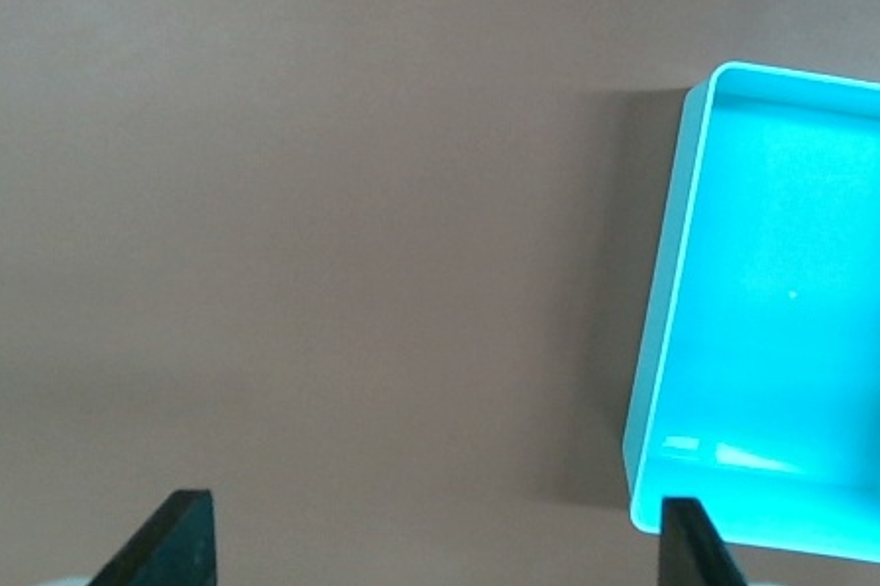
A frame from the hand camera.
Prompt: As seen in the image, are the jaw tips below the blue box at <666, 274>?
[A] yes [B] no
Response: A

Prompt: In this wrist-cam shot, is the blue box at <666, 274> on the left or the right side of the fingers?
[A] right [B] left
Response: A

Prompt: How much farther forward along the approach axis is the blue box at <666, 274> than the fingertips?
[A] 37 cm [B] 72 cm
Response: A

